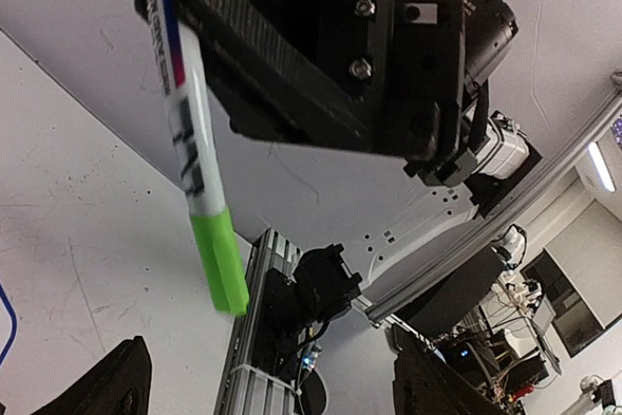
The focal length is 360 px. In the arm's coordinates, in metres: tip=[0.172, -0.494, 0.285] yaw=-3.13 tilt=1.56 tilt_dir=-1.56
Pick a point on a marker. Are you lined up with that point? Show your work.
Marker: pixel (176, 45)
Spot straight below the gripper: below the picture
Gap right in the picture ≈ -0.069 m
Gap up in the picture ≈ 0.012 m
Picture right, in the arm's axes = (cos(yaw), sin(yaw)) = (cos(-3.13), sin(-3.13)) = (-1.000, -0.012)
Picture up, in the arm's axes = (-sin(yaw), cos(yaw)) = (0.012, -1.000)
Move = gap right * picture right + gap up * picture up = -0.069 * (-1.000, -0.012) + 0.012 * (0.012, -1.000) = (0.069, -0.011) m
Target = tip + move = (0.172, -0.494) + (0.069, -0.011) = (0.241, -0.505) m
Length of the move = sqrt(0.069^2 + (-0.011)^2) = 0.070 m
Lined up (within 0.02 m)? 0.070 >= 0.02, so no
